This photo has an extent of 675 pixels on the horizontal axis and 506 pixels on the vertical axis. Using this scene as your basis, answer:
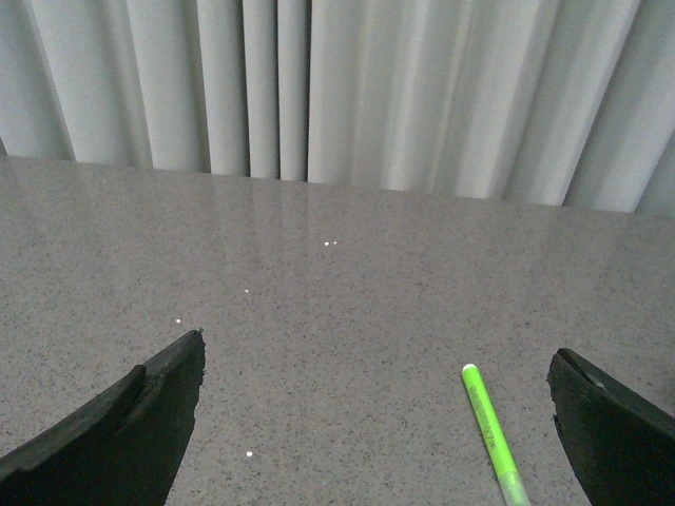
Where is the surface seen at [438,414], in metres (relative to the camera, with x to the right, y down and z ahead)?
(0.082, 0.126, 0.339)

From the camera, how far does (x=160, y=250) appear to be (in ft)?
1.720

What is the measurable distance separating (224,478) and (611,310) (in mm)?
429

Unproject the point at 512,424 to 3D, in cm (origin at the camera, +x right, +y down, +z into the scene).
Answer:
(14.0, 13.3, 33.5)

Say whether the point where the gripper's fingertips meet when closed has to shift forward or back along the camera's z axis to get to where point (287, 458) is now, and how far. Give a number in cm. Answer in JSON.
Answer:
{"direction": "forward", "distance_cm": 20.2}

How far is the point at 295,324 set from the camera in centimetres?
42.1

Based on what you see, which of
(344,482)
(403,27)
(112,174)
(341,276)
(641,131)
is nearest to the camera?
(344,482)

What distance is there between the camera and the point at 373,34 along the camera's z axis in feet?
1.938

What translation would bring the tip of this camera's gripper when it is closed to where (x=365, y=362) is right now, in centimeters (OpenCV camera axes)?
(1.7, 7.3, 28.2)

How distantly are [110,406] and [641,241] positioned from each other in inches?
27.74

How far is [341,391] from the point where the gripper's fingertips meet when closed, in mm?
268

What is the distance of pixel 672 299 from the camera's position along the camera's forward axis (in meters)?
0.483

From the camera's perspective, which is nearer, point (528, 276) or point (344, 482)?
point (344, 482)

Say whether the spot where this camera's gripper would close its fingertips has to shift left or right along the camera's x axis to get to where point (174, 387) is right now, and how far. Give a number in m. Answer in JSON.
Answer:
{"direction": "left", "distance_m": 0.041}

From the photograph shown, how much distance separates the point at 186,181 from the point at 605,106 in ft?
2.192

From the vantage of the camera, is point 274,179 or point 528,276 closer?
point 528,276

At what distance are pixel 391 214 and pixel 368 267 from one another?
14.7 centimetres

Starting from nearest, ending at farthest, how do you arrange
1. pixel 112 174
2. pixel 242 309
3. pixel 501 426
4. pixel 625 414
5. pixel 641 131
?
pixel 625 414 → pixel 501 426 → pixel 242 309 → pixel 641 131 → pixel 112 174

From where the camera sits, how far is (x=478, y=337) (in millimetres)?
417

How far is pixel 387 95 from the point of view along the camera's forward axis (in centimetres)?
63.1

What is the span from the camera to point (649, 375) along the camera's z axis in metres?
0.385

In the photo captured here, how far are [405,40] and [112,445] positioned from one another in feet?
2.065

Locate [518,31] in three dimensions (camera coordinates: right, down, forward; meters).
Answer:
(0.242, -0.304, 0.556)

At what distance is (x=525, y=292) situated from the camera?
0.482m

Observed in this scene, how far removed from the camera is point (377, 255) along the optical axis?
0.532 m

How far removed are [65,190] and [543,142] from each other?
754 millimetres

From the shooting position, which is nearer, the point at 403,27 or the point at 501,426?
the point at 501,426
